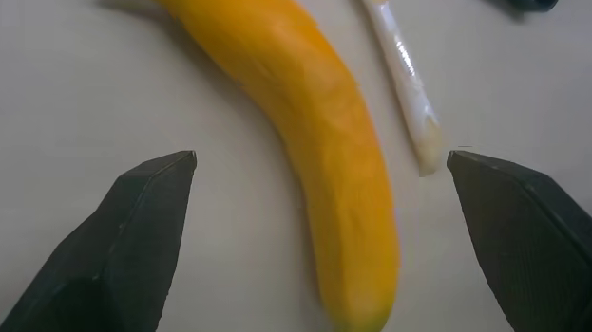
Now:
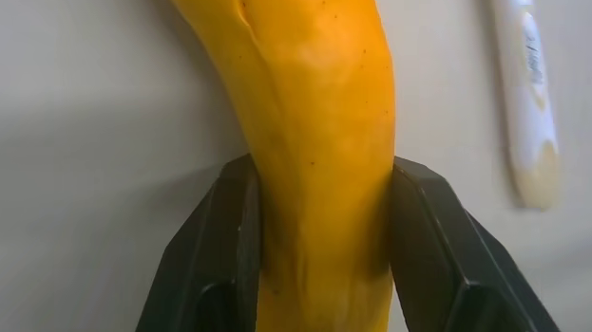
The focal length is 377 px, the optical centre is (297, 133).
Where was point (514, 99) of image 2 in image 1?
[400, 90]
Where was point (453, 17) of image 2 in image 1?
[350, 39]
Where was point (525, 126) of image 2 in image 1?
[410, 108]
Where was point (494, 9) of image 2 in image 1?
[376, 33]
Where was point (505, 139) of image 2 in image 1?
[401, 121]
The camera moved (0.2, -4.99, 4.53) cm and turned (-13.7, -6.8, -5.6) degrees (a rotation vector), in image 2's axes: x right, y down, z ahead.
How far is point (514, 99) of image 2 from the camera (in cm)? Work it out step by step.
Match in image 1: (400, 90)
Lens distortion: small
Without the rotation = (400, 90) rotated by (13.7, 6.8, 5.6) degrees = (466, 4)
Shift in y = 4 - 99 = -95 px
Pixels from centre = 4 - 133 = -129 px
Depth = (focal length · move down - pixels from centre · move ahead) / shift = (377 · (-4.99) - (-129) · 4.53) / (-95) = (-1881.23 - (-584.37)) / (-95) = -1296.86 / (-95) = 13.7 cm
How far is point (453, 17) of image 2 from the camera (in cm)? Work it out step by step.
Match in image 1: (350, 39)
Lens distortion: small
Without the rotation = (350, 39) rotated by (13.7, 6.8, 5.6) degrees = (419, -60)
Shift in y = -60 - 17 = -77 px
Pixels from centre = -60 - 133 = -193 px
Depth = (focal length · move down - pixels from centre · move ahead) / shift = (377 · (-4.99) - (-193) · 4.53) / (-77) = (-1881.23 - (-874.29)) / (-77) = -1006.94 / (-77) = 13.1 cm
